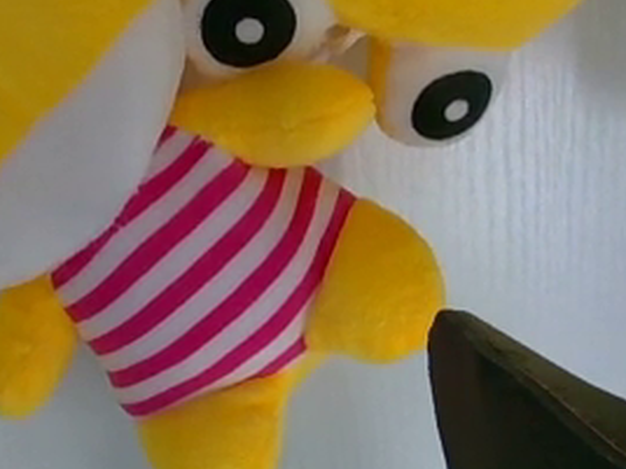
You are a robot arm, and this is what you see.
The camera is separated from the spot at pixel (524, 169) by 32.1 cm.
The spot at pixel (536, 22) is at a depth of 23.6 cm.
Of the spot at pixel (328, 393) and the spot at pixel (325, 246), the camera is closer to the spot at pixel (325, 246).
Of the spot at pixel (157, 57) and the spot at pixel (470, 178), the one farther from the camera is the spot at pixel (470, 178).
